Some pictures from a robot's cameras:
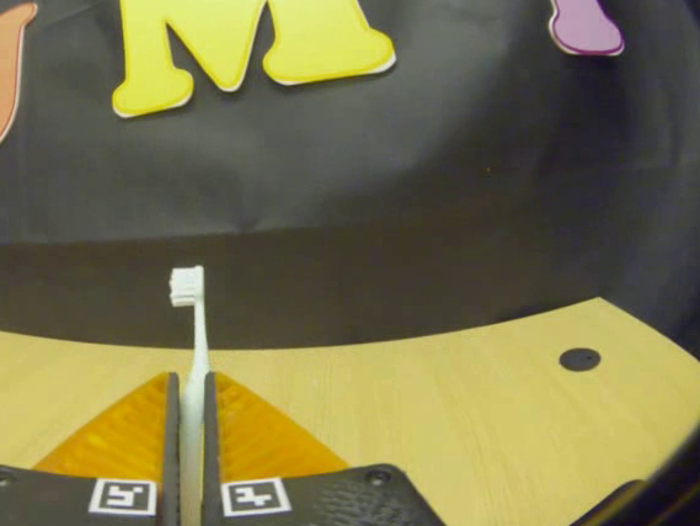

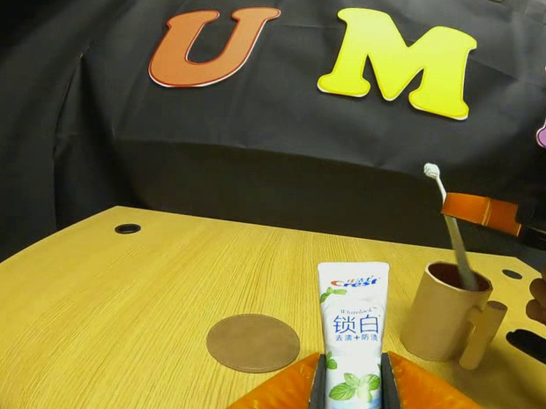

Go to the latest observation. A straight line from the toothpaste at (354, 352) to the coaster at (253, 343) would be 6.0 in long.
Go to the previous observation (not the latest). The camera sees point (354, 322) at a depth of 17.9 in.
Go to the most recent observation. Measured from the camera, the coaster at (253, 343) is 9.3 in away.
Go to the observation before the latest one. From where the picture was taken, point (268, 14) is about 14.2 in away.
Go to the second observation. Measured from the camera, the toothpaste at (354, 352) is 4.4 in away.
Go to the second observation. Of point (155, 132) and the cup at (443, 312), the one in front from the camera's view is the cup at (443, 312).
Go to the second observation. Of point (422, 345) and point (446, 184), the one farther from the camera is point (446, 184).
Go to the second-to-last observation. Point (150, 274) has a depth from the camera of 16.5 in.
